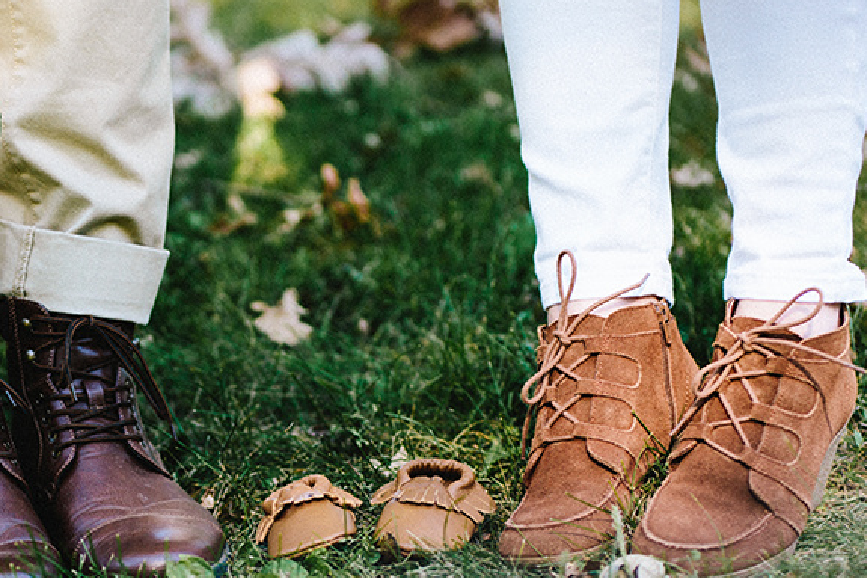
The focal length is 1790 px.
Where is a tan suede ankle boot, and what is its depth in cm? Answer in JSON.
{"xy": [751, 450], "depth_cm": 110.3}
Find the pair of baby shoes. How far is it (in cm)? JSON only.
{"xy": [403, 518], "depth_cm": 111.4}
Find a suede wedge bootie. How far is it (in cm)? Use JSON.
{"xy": [596, 423], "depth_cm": 113.7}
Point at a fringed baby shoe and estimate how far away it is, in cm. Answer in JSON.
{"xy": [428, 507], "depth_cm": 111.7}
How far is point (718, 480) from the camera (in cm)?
109.6
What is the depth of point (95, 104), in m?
1.16
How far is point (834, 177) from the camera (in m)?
1.11
